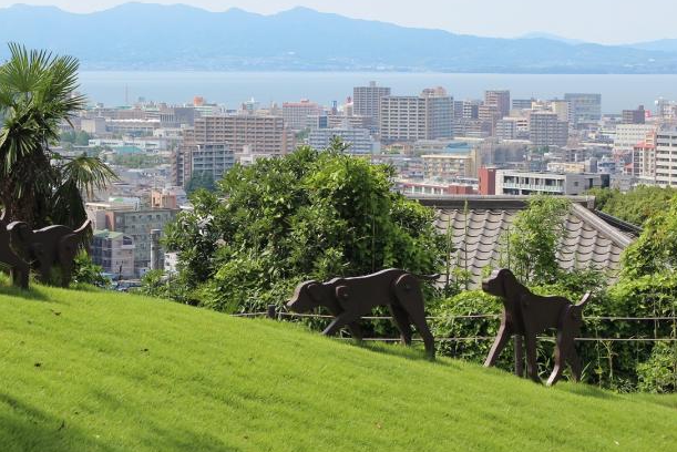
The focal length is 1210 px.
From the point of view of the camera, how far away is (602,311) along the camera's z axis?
15306 mm

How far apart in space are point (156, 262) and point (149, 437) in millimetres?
48010

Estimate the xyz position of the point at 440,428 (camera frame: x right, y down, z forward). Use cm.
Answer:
(69, 137, 822)

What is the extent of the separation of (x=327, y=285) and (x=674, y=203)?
6872 mm

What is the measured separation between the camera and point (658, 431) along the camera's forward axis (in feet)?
32.6

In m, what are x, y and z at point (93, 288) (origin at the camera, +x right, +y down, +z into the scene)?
(-2.26, 0.58, 11.19)

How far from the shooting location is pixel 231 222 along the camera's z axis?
18.4m

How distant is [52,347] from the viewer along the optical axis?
25.0 ft

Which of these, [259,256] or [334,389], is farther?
[259,256]

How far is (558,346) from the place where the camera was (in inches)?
450

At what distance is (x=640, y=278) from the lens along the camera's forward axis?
15.7 meters

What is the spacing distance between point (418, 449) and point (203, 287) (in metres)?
10.7

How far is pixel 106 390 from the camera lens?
6.92 meters

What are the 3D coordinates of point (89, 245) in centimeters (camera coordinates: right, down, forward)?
(-303, 24, 1472)

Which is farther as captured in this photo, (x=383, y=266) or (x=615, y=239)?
(x=615, y=239)

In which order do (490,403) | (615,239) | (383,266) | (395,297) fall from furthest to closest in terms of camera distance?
1. (615,239)
2. (383,266)
3. (395,297)
4. (490,403)

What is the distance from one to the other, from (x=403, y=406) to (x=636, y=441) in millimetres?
2087

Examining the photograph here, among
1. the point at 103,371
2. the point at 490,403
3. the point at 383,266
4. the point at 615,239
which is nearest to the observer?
the point at 103,371

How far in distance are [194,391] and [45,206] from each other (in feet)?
24.8

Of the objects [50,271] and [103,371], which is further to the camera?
[50,271]

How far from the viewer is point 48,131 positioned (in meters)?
14.2

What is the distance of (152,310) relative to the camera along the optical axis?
9.86 m

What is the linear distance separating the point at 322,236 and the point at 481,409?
7.27 metres
